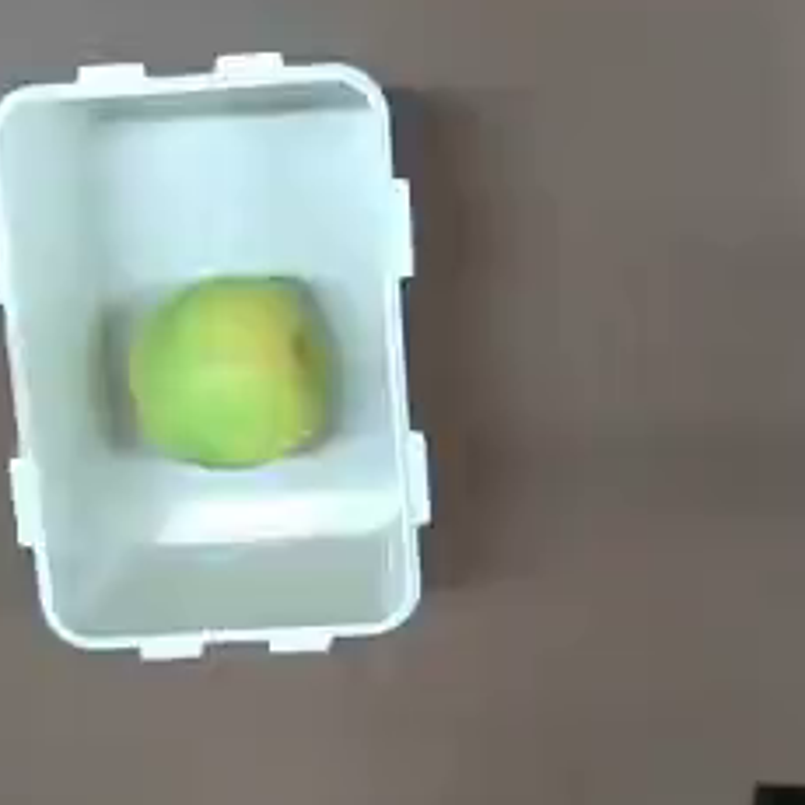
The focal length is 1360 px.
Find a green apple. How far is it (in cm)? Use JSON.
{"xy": [232, 355], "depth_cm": 55.9}
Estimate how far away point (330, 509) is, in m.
0.63
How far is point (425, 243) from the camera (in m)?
0.61
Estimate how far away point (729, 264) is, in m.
0.61
